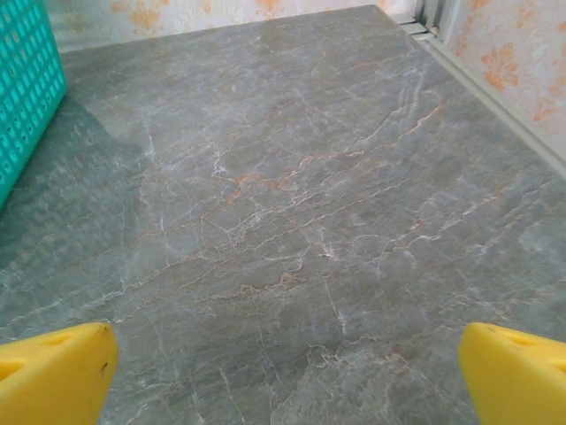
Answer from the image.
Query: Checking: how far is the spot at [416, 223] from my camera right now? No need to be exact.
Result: 21 cm
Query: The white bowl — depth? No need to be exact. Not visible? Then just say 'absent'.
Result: absent
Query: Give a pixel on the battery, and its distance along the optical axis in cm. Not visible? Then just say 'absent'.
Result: absent
